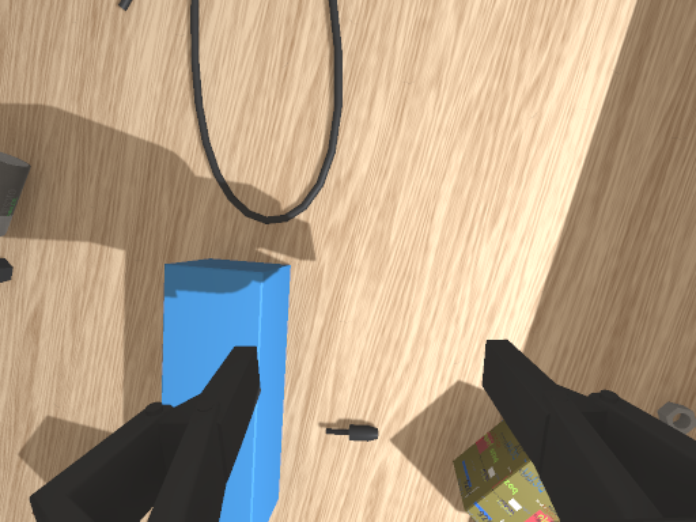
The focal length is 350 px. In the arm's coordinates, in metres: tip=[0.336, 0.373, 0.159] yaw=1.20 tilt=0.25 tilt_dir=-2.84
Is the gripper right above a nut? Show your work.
Nut: pixel (684, 419)
Spot straight below the gripper: (383, 310)
Error right in the image ~ 0.194 m
Error up in the image ~ -0.068 m
Image right, in the arm's axes = (cos(yaw), sin(yaw)) = (cos(1.20), sin(1.20)) = (0.362, 0.932)
Image up, in the arm's axes = (-sin(yaw), cos(yaw)) = (-0.932, 0.362)
Move = error right * image right + error up * image up = 0.194 * (0.362, 0.932) + (-0.068) * (-0.932, 0.362) = (0.134, 0.156) m
Target = tip + move = (0.336, 0.373) + (0.134, 0.156) = (0.470, 0.529) m
Distance to move = sqrt(0.134**2 + 0.156**2) = 0.206 m
Lined up (within 0.02 m)? 0.206 >= 0.02, so no
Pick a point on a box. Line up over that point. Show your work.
Box: pixel (502, 481)
Spot straight below the gripper: (383, 310)
Error right in the image ~ 0.070 m
Error up in the image ~ -0.090 m
Image right, in the arm's axes = (cos(yaw), sin(yaw)) = (cos(1.20), sin(1.20)) = (0.362, 0.932)
Image up, in the arm's axes = (-sin(yaw), cos(yaw)) = (-0.932, 0.362)
Move = error right * image right + error up * image up = 0.070 * (0.362, 0.932) + (-0.090) * (-0.932, 0.362) = (0.109, 0.033) m
Target = tip + move = (0.336, 0.373) + (0.109, 0.033) = (0.445, 0.406) m
Distance to move = sqrt(0.109**2 + 0.033**2) = 0.114 m
Lined up before moving (within 0.02 m)? 0.114 >= 0.02, so no
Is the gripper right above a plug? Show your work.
Plug: pixel (356, 432)
Spot straight below the gripper: (383, 310)
Error right in the image ~ -0.020 m
Error up in the image ~ -0.086 m
Image right, in the arm's axes = (cos(yaw), sin(yaw)) = (cos(1.20), sin(1.20)) = (0.362, 0.932)
Image up, in the arm's axes = (-sin(yaw), cos(yaw)) = (-0.932, 0.362)
Move = error right * image right + error up * image up = -0.020 * (0.362, 0.932) + (-0.086) * (-0.932, 0.362) = (0.073, -0.050) m
Target = tip + move = (0.336, 0.373) + (0.073, -0.050) = (0.409, 0.323) m
Distance to move = sqrt(0.073**2 + (-0.050)**2) = 0.088 m
Lined up (within 0.02 m)? 0.088 >= 0.02, so no
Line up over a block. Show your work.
Block: pixel (203, 341)
Spot straight below the gripper: (383, 310)
Error right in the image ~ -0.108 m
Error up in the image ~ -0.007 m
Image right, in the arm's axes = (cos(yaw), sin(yaw)) = (cos(1.20), sin(1.20)) = (0.362, 0.932)
Image up, in the arm's axes = (-sin(yaw), cos(yaw)) = (-0.932, 0.362)
Move = error right * image right + error up * image up = -0.108 * (0.362, 0.932) + (-0.007) * (-0.932, 0.362) = (-0.033, -0.103) m
Target = tip + move = (0.336, 0.373) + (-0.033, -0.103) = (0.303, 0.270) m
Distance to move = sqrt((-0.033)**2 + (-0.103)**2) = 0.108 m
Lined up before moving (within 0.02 m)? 0.108 >= 0.02, so no
